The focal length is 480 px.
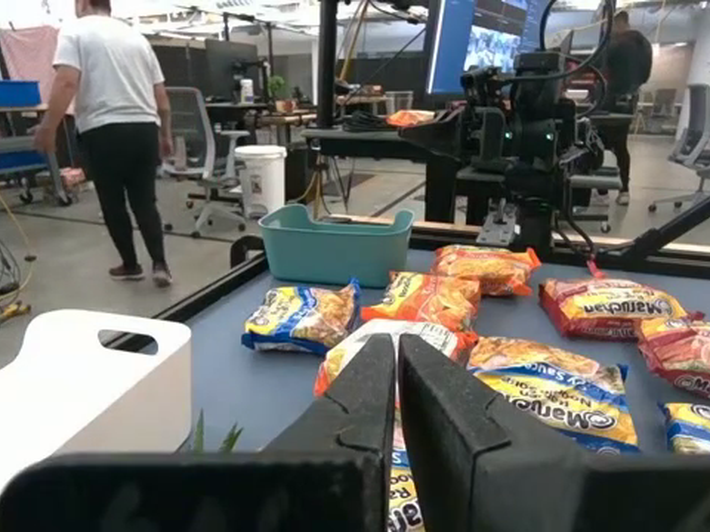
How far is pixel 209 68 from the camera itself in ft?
13.475

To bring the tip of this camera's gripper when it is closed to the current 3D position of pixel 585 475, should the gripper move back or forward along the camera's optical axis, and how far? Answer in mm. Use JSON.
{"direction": "back", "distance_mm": 74}

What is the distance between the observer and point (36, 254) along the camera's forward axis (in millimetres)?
3330

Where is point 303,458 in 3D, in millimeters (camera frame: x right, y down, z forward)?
(-4, 14, 35)

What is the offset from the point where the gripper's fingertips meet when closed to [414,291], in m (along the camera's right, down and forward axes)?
(0.054, 0.007, 0.400)

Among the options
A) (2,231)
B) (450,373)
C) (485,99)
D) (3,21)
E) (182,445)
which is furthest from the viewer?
(3,21)

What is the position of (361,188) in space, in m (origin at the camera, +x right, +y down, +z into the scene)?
(0.062, -0.734, 4.552)

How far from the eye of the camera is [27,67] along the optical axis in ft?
14.794

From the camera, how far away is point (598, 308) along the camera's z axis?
500 mm

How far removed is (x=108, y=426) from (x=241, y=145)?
4.167m

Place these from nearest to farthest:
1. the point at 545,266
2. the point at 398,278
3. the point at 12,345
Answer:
the point at 398,278
the point at 545,266
the point at 12,345

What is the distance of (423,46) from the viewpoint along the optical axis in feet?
3.237

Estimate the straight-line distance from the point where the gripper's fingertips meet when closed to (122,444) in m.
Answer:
0.247

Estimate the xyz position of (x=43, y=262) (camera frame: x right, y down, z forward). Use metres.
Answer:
(-2.099, -0.025, 3.189)

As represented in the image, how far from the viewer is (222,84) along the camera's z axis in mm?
4200

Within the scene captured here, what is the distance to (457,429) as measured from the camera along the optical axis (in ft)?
0.210

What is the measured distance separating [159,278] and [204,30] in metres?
3.249

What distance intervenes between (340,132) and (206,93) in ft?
11.028

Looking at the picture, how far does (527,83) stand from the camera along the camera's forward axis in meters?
0.607

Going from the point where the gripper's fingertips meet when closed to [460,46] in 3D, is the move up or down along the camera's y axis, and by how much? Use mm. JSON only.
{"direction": "up", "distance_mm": 492}

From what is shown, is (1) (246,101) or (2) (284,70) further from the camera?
(2) (284,70)

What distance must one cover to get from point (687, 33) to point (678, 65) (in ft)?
0.845

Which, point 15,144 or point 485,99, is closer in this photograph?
point 485,99

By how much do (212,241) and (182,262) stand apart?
0.460 metres

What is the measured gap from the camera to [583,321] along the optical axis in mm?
494

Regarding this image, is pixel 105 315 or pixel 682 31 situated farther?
pixel 682 31

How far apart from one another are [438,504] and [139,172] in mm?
2688
